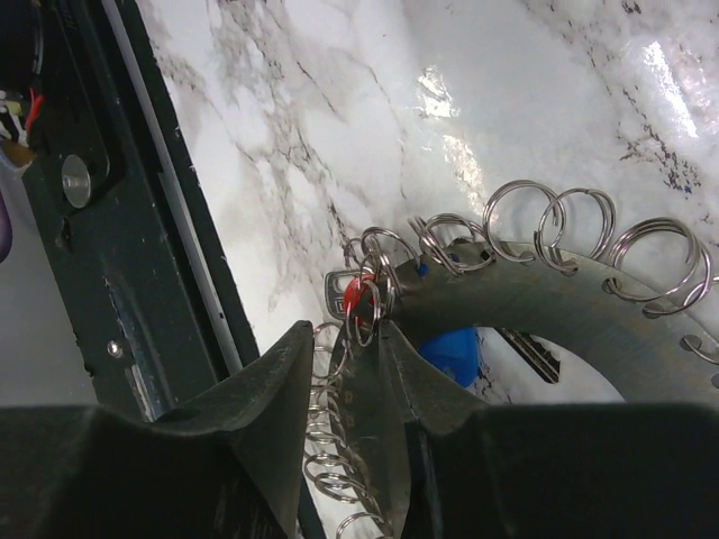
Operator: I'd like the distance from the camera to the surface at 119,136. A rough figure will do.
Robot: approximately 0.24 meters
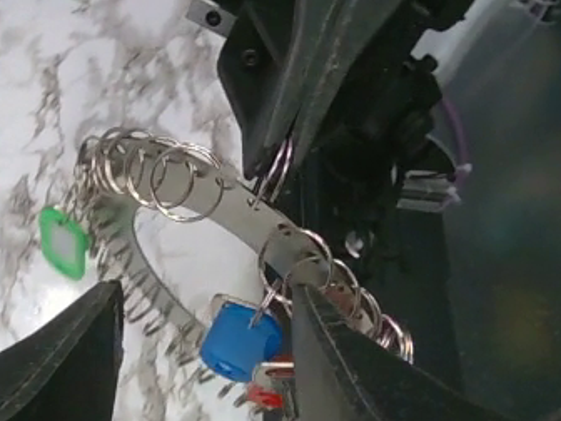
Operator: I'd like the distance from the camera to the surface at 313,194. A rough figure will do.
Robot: approximately 0.59 meters
